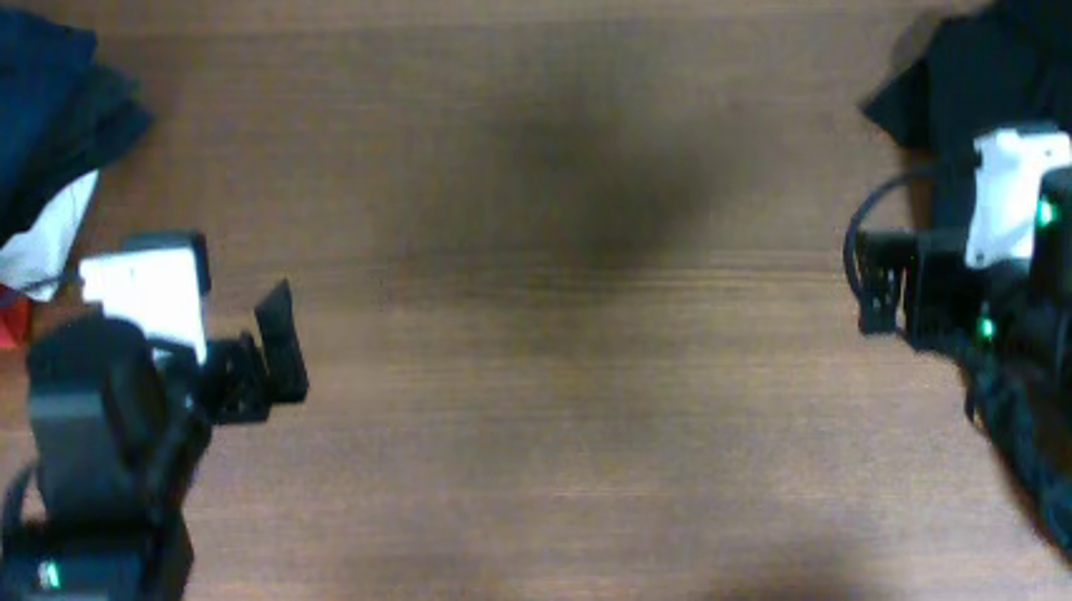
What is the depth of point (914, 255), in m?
0.646
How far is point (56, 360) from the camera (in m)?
0.559
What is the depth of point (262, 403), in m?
0.698
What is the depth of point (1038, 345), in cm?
56.8
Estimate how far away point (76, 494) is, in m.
0.568
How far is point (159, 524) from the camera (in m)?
0.581
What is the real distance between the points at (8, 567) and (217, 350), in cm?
17.2
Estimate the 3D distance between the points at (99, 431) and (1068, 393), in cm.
44.8
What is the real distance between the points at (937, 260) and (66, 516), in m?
0.480
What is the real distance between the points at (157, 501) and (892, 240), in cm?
42.6
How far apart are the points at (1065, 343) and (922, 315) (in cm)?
10.6
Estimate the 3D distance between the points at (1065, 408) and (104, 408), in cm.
44.0
